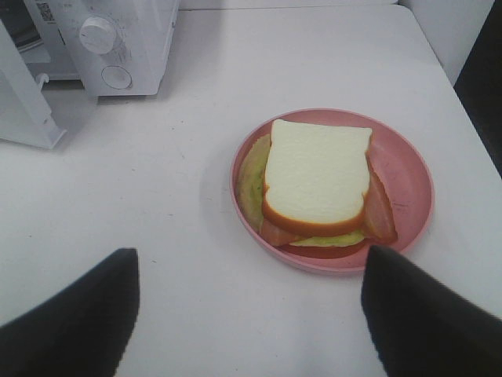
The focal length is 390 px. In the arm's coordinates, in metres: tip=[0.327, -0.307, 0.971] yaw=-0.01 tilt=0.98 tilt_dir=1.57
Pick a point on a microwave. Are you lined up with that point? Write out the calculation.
Microwave: at (118, 39)
Going straight down, the gripper lands: below the image
Offset right in the image ≈ -0.149 m
Offset up in the image ≈ 0.348 m
Image right, in the arm's axes = (cos(yaw), sin(yaw)) = (cos(-0.01), sin(-0.01)) = (1.000, -0.010)
Image up, in the arm's axes = (-sin(yaw), cos(yaw)) = (0.010, 1.000)
Move = offset right * image right + offset up * image up = -0.149 * (1.000, -0.010) + 0.348 * (0.010, 1.000) = (-0.146, 0.349) m
Goal = tip + move = (0.327, -0.307) + (-0.146, 0.349) = (0.181, 0.042) m
Distance to move = sqrt((-0.146)^2 + 0.349^2) = 0.378 m
Lined up (within 0.02 m)? 0.378 >= 0.02, so no
